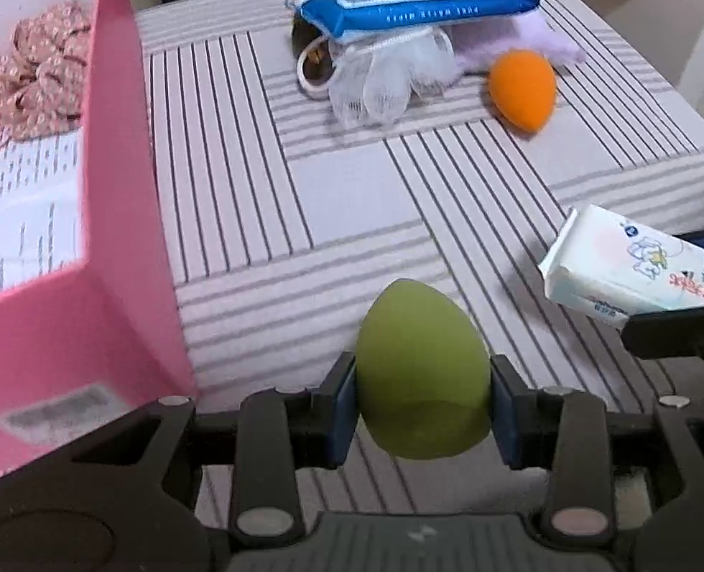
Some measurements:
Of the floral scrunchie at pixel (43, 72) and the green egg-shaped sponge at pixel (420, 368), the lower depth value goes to the green egg-shaped sponge.
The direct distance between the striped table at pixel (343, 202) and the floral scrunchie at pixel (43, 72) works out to 20.0 centimetres.
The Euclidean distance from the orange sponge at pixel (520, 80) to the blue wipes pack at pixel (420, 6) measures 6.9 centimetres.
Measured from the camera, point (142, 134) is 26.2 centimetres away.
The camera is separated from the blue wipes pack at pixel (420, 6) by 24.6 centimetres.
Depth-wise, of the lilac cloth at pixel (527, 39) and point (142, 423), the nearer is point (142, 423).
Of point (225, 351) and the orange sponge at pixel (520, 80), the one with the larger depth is the orange sponge at pixel (520, 80).
